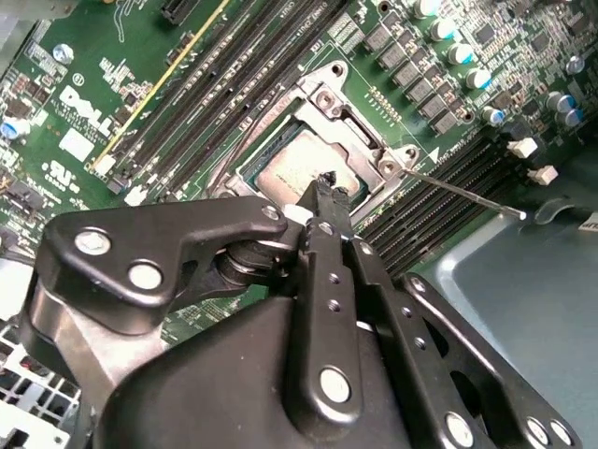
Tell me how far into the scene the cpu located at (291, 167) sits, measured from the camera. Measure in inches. 7.2 inches
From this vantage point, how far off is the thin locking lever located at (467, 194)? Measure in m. 0.146 meters
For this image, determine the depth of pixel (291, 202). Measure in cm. 19.1 centimeters
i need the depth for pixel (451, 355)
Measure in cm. 10.1 centimeters
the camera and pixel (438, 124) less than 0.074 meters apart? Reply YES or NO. NO
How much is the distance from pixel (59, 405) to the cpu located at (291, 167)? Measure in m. 0.210 meters
